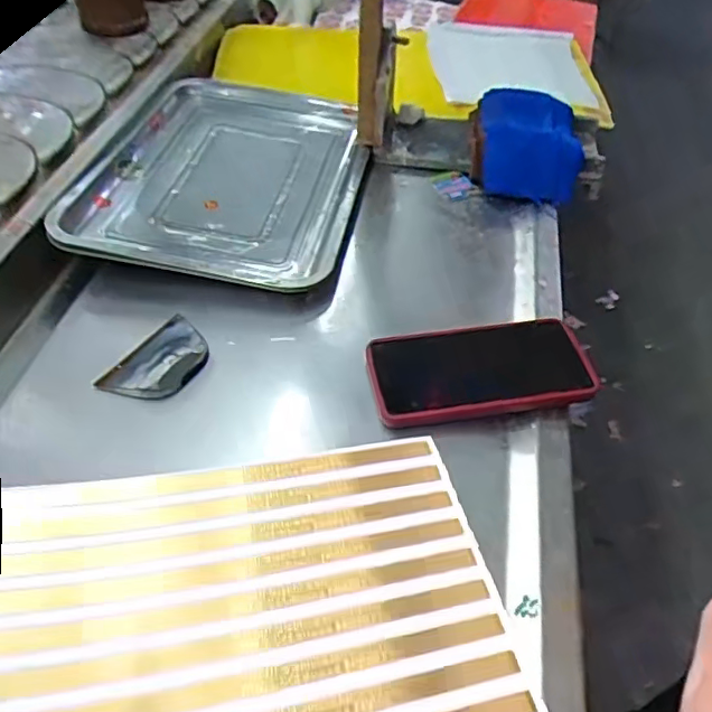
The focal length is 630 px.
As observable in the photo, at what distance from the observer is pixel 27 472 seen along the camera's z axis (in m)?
0.642

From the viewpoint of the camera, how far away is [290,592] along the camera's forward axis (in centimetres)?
25.3

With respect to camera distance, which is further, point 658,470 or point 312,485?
point 658,470

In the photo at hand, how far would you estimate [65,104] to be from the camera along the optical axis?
71.5 cm

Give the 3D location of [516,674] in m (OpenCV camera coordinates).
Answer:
(0.060, 0.120, 0.236)

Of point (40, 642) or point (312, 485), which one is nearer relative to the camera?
point (40, 642)

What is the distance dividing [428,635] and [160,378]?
300 millimetres

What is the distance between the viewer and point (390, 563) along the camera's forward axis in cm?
26.4

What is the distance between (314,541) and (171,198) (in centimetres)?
45.5

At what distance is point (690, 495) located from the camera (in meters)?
1.286

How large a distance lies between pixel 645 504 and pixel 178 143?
3.630ft

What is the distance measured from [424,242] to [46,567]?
0.467 metres

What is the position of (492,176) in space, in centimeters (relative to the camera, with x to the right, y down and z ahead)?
(14.2, -18.7, 65.3)

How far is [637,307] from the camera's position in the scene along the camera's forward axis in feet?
5.644

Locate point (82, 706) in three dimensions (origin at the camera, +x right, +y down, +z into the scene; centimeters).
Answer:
(-9.4, 12.0, 21.5)

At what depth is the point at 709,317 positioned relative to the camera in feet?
6.003

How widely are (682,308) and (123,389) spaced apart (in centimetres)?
169.2

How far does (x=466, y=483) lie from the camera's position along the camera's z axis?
17.60 inches

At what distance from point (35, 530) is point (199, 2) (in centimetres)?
89.4

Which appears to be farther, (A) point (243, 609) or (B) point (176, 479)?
(B) point (176, 479)

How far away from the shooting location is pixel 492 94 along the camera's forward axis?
2.398 feet

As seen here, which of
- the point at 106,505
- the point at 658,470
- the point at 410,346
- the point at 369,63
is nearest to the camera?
the point at 106,505

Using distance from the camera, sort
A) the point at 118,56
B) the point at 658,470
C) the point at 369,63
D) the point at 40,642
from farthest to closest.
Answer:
the point at 658,470 → the point at 118,56 → the point at 369,63 → the point at 40,642
